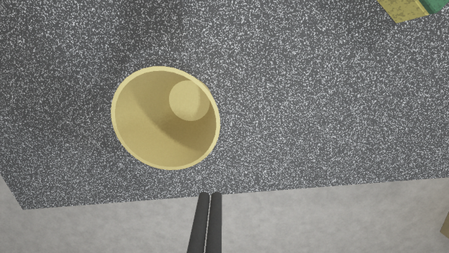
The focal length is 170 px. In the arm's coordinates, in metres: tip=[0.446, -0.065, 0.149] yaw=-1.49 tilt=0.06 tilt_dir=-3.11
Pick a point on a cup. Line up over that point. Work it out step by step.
Cup: pixel (165, 117)
Where the gripper would land: (217, 136)
Offset right in the picture: about -0.061 m
Offset up in the picture: about 0.035 m
Picture right, in the arm's axes = (cos(yaw), sin(yaw)) = (cos(-1.49), sin(-1.49)) = (0.081, -0.997)
Picture up, in the arm's axes = (-sin(yaw), cos(yaw)) = (0.997, 0.081)
Move = offset right * picture right + offset up * picture up = -0.061 * (0.081, -0.997) + 0.035 * (0.997, 0.081) = (0.030, 0.064) m
New position = tip + move = (0.446, -0.065) + (0.030, 0.064) = (0.476, -0.001) m
Distance to move = sqrt(0.030^2 + 0.064^2) = 0.071 m
Lined up before the move (within 0.02 m)? 0.071 >= 0.02, so no
